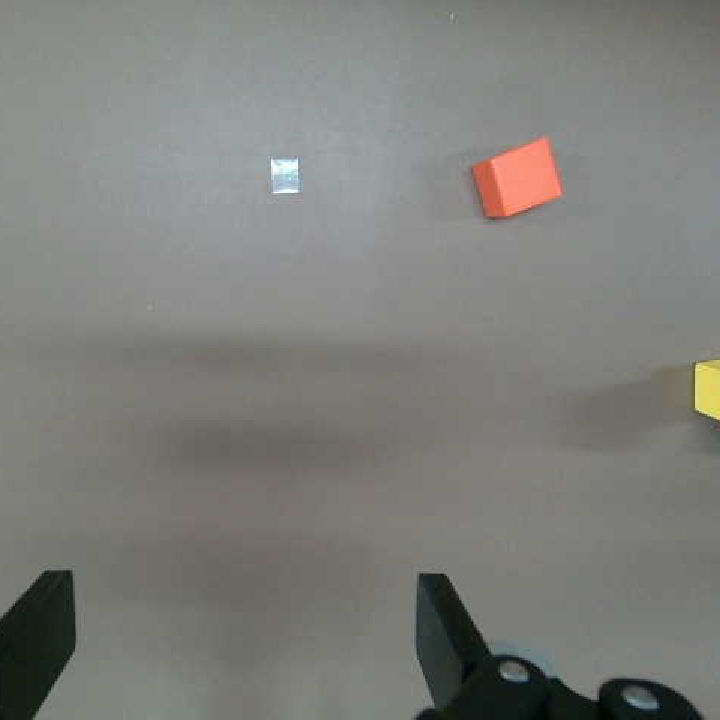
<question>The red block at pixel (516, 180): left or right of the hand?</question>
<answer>With the gripper as reference, the red block at pixel (516, 180) sits to the right.</answer>
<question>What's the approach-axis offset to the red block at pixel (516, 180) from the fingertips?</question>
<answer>Only counting the approach direction, the red block at pixel (516, 180) is forward of the fingertip plane by 12.9 inches.</answer>
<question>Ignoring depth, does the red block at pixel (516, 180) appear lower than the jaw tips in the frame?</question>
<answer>No.</answer>
